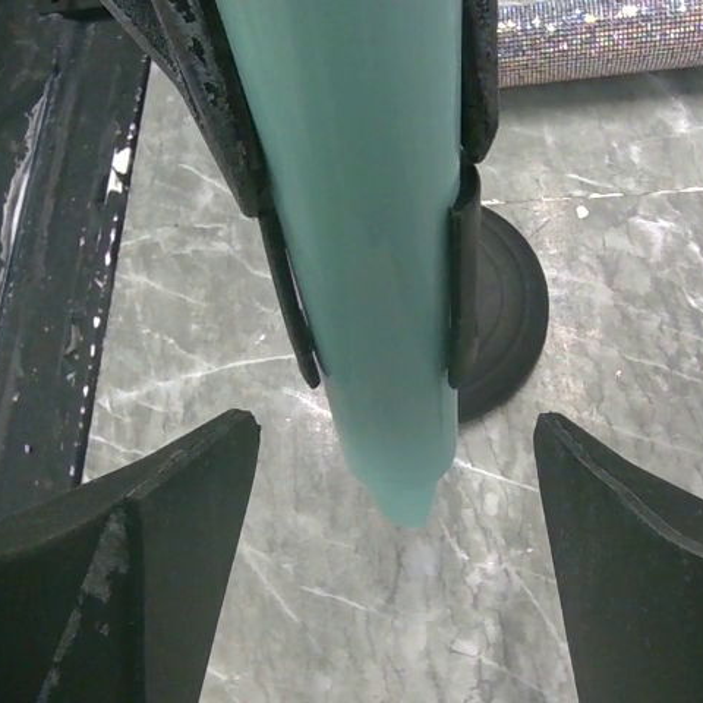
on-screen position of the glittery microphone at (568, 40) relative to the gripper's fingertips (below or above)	Above.
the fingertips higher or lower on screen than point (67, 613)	Higher.
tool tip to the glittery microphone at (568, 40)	9.8 in.
